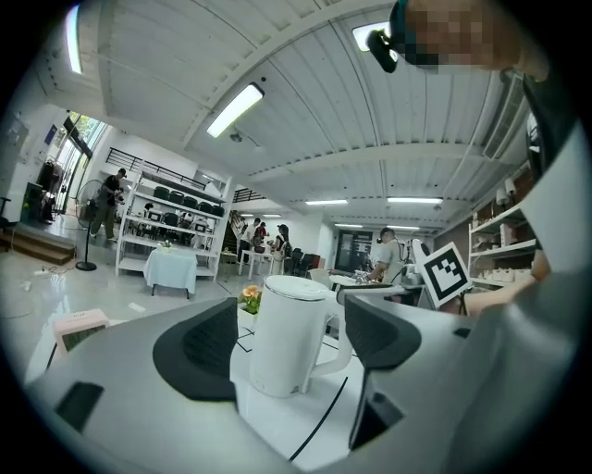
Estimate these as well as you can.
i need the depth for point [351, 268]
(Unit: m) Reply in plain English.
Around 5.05 meters.
distance camera point [294, 183]
(Unit: m) Reply in plain English.
I'd say 3.68 meters.
At what distance from the camera does point [362, 216] appear? (Unit: m) Reply in plain English.
4.96 meters.
For this image, determine the depth of point [308, 190]. (Unit: m) Reply in plain English.
About 3.90 meters.
